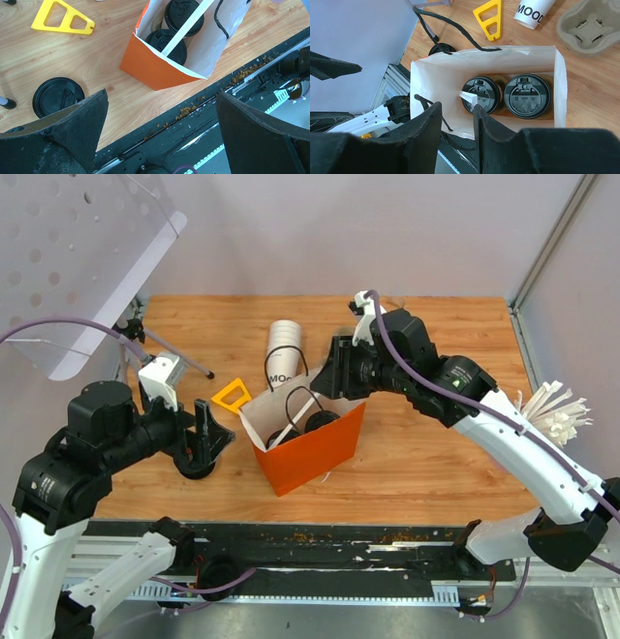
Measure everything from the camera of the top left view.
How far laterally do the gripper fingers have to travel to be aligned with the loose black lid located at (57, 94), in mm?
213 mm to the left
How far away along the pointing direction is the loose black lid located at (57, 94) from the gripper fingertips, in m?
0.120 m
